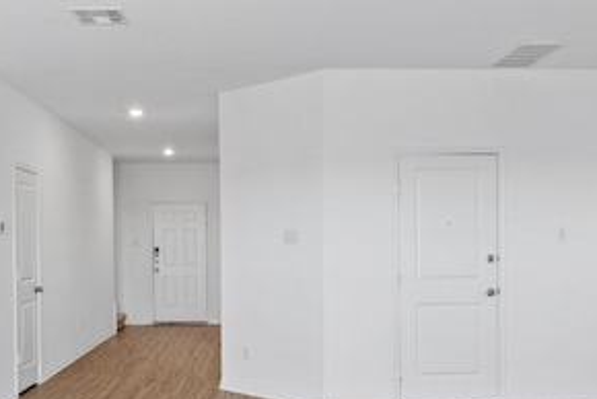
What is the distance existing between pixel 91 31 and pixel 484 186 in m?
3.36

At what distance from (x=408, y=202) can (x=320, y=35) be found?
1684 mm

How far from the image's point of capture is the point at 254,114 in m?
6.17

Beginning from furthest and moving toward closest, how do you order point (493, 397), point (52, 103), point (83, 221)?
point (83, 221)
point (52, 103)
point (493, 397)

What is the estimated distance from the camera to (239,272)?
20.1ft

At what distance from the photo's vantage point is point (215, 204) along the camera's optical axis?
11755 millimetres

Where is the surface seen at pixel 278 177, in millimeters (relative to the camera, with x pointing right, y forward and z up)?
(-183, 5911, 176)

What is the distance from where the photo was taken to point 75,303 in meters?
7.86

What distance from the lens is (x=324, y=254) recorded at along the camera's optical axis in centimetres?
552

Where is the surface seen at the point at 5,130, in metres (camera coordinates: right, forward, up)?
(-2.59, 5.79, 0.59)

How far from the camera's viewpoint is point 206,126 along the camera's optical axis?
8.18 m

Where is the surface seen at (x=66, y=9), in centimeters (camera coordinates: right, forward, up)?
(-140, 406, 113)

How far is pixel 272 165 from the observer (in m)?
5.97

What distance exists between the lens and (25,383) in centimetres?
605

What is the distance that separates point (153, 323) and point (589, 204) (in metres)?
7.92

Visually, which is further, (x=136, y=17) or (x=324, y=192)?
(x=324, y=192)

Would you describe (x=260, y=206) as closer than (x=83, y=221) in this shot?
Yes

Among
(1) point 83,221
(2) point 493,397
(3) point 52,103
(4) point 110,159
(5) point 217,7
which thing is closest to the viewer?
(5) point 217,7

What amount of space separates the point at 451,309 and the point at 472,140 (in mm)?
1438

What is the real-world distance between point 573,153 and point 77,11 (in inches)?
162

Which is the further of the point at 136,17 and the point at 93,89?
the point at 93,89

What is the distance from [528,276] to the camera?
5.63m

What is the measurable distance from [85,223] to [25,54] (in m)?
3.87
